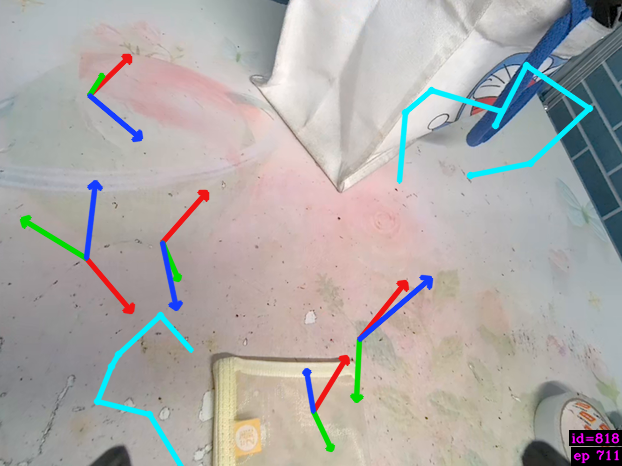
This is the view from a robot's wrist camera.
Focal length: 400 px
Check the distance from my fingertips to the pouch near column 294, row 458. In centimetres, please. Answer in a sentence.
The fingertips are 21.9 cm from the pouch near column 294, row 458.
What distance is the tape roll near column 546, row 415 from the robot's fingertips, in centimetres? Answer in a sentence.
It measures 38.7 cm.
